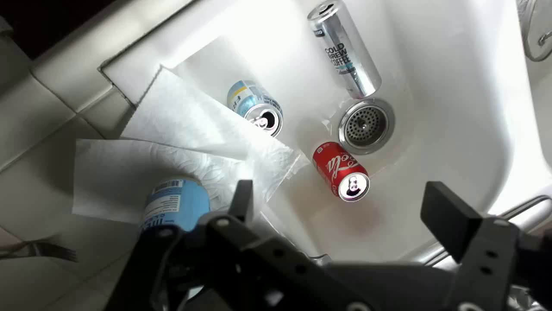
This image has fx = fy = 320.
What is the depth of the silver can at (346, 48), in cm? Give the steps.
True span ≈ 5.8 cm
Endpoints: (328, 58), (362, 41)
Span in pixels = √((362 - 328)² + (58 - 41)²) = 38 px
Depth = focal length × true span / span in pixels = 320 × 5.8 / 38 = 48.8 cm
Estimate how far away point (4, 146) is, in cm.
30.6
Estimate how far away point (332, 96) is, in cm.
56.4
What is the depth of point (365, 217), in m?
0.651
